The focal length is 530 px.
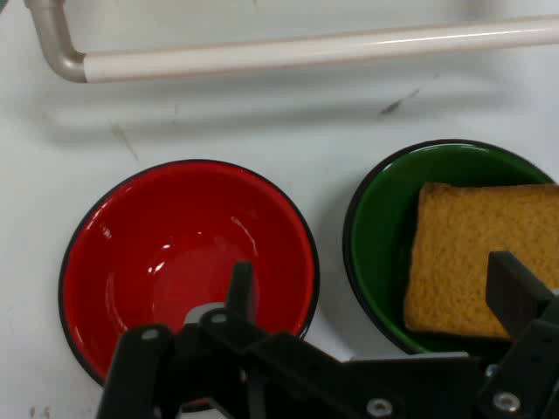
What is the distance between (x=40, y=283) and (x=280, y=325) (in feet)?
0.539

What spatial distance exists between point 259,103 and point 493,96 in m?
0.180

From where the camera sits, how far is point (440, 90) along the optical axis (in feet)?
1.355

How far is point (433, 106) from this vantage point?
0.408 meters

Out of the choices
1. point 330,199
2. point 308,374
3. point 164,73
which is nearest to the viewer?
point 308,374

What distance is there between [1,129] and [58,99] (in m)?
0.047

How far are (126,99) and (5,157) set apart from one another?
0.315 feet

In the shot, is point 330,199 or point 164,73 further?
point 330,199

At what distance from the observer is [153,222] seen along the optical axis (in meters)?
0.338

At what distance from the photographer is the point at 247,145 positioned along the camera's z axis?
39.5 cm

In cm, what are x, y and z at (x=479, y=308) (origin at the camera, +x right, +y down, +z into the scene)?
(11.5, 5.8, 30.7)

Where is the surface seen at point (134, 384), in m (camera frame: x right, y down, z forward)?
(-0.030, 0.036, 0.109)

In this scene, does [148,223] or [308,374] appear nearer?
[308,374]

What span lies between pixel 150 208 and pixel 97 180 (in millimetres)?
75

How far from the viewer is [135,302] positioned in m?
0.336

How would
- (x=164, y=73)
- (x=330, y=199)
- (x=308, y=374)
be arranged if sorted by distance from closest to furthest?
1. (x=308, y=374)
2. (x=164, y=73)
3. (x=330, y=199)

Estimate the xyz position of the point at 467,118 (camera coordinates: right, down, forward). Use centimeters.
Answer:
(14.2, -6.9, 40.4)

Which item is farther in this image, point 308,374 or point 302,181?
point 302,181

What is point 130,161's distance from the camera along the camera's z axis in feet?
1.275

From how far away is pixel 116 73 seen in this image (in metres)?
0.291

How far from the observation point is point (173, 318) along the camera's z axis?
339 millimetres

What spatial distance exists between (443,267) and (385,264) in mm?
40

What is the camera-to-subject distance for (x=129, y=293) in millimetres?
334
